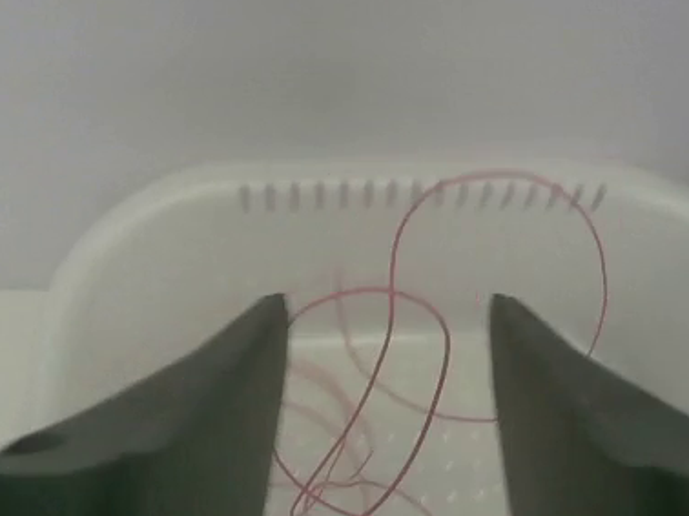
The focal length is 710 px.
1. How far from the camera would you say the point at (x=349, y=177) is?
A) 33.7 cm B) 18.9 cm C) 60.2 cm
A) 33.7 cm
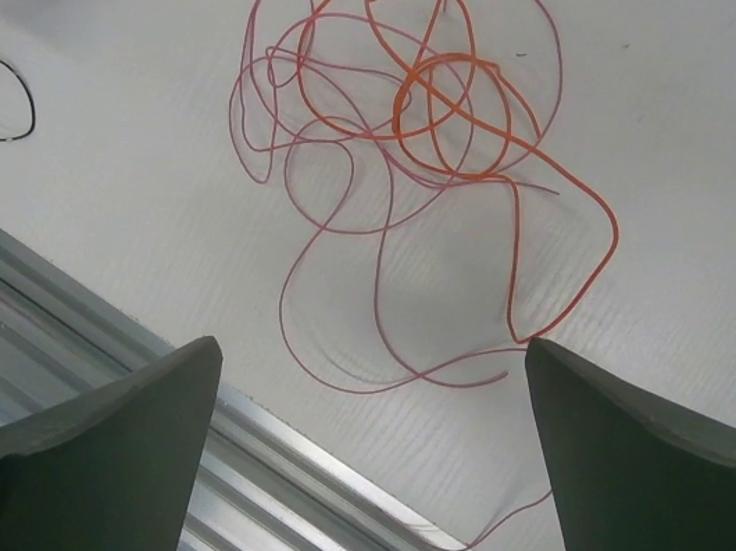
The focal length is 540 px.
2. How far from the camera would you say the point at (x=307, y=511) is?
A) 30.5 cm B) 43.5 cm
A) 30.5 cm
